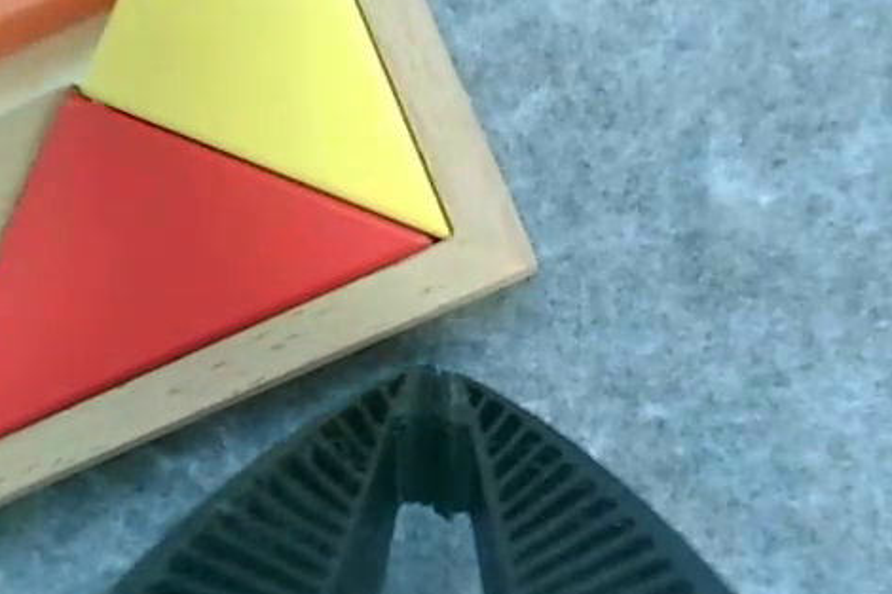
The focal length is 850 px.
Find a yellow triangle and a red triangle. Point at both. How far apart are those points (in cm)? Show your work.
Yellow triangle: at (234, 46), depth: about 14.0 cm
Red triangle: at (150, 245), depth: about 13.8 cm
Difference in the image plane: about 3.5 cm
Depth difference = 14.0 - 13.8 = 0.2 cm
Distance = sqrt(difference in the image plane^2 + depth difference^2) = sqrt(3.5^2 + 0.2^2) = 3.5 cm
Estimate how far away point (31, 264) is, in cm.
14.1
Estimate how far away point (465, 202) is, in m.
0.132
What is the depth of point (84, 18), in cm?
15.2
